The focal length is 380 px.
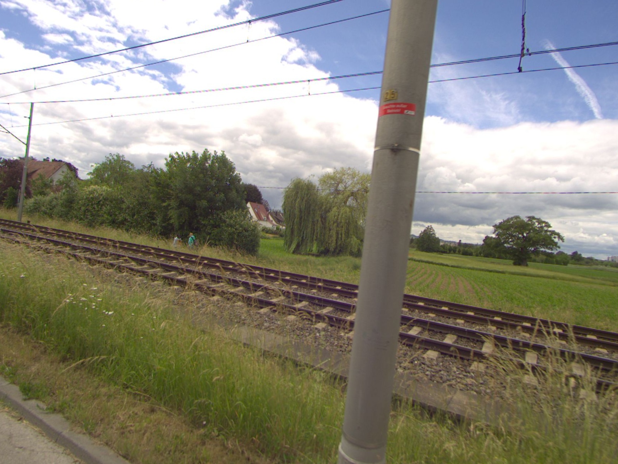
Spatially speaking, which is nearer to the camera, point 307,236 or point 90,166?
point 307,236

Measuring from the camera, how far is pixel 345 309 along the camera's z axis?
27.7ft

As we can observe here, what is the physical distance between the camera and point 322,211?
179 ft

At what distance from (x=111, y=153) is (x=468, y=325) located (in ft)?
233

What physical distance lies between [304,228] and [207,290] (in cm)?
4537

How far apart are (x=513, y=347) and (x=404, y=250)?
6299 mm

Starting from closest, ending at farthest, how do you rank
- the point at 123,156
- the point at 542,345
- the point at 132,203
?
the point at 542,345
the point at 132,203
the point at 123,156

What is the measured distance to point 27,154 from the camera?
2842cm

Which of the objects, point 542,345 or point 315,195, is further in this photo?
point 315,195

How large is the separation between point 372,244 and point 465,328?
719 cm

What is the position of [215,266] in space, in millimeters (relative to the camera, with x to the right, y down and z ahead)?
(-3168, 1128, 12921)

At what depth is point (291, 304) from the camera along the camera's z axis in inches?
346

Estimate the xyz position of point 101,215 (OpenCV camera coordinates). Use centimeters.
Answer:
(-1874, -144, 3438)

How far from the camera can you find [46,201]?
41.1 metres

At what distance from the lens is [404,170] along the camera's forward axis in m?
1.72

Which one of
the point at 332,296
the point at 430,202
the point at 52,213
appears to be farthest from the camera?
the point at 52,213

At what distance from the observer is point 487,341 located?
6916 mm

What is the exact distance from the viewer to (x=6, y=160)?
45.0 metres

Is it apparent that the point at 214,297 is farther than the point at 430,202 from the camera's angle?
Yes

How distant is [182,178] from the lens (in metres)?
27.3

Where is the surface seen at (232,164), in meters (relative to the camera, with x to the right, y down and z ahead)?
(-5.72, -4.83, 28.76)

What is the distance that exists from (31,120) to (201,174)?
13635 millimetres

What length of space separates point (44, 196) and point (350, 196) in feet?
134
